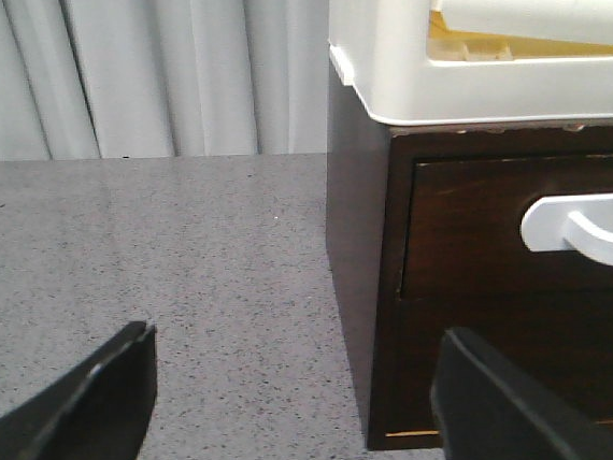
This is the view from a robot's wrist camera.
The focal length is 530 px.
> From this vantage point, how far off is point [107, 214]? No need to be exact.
630 millimetres
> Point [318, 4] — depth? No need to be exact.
676 millimetres
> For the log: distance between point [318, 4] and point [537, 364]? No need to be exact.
527 millimetres
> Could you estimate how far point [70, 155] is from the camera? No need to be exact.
774 millimetres
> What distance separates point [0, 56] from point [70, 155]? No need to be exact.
156 millimetres
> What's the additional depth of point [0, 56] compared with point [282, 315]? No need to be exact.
225 millimetres
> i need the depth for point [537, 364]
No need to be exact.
320 millimetres
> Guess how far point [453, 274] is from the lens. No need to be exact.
284 millimetres
